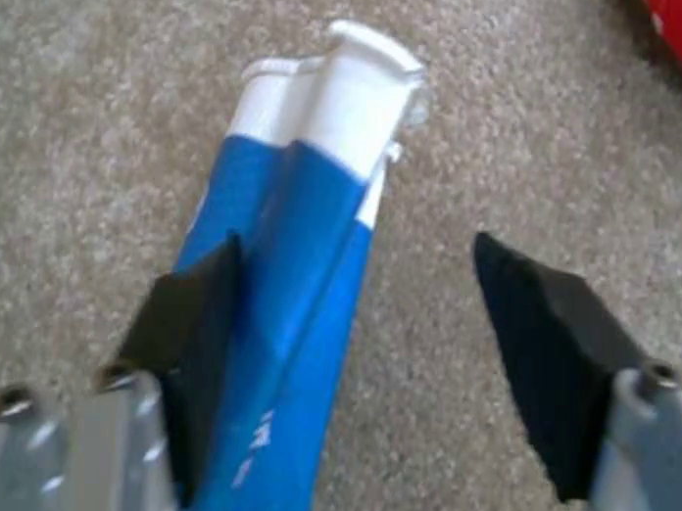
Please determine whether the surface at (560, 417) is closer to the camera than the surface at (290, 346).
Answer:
Yes.
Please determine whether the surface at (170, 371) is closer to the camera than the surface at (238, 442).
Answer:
Yes.
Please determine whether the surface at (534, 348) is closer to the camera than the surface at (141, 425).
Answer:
No.
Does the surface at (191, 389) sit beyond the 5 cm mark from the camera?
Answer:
Yes.
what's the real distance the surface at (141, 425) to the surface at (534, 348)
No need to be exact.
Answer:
Best guess: 8 cm.
